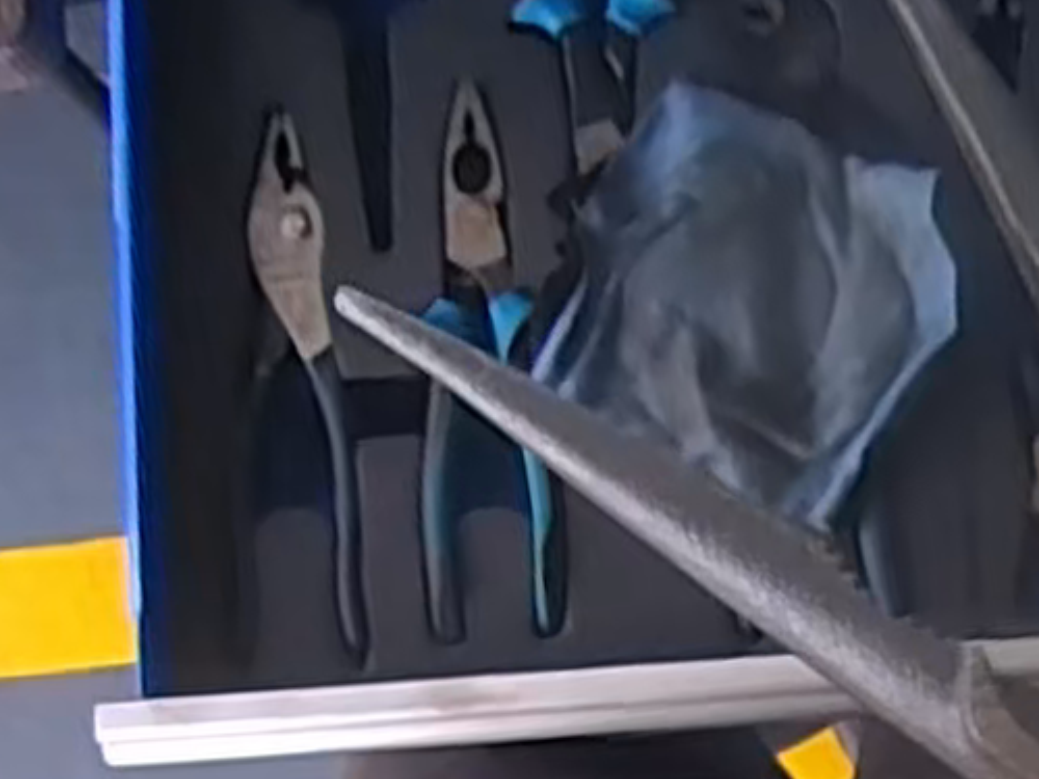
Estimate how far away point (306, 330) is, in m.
0.58
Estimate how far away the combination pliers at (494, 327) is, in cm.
57.7
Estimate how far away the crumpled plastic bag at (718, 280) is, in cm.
56.2
